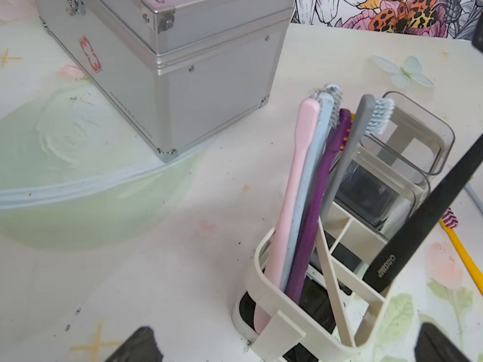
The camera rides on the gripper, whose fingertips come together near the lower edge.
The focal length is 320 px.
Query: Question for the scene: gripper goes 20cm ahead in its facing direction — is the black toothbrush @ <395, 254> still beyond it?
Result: nope
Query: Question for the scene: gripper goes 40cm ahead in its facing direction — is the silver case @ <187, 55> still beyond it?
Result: nope
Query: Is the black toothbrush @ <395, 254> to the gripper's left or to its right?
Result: right
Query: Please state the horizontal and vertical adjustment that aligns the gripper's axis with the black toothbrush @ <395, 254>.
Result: right by 6.0cm, down by 3.5cm
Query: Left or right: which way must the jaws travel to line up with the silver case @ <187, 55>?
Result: left
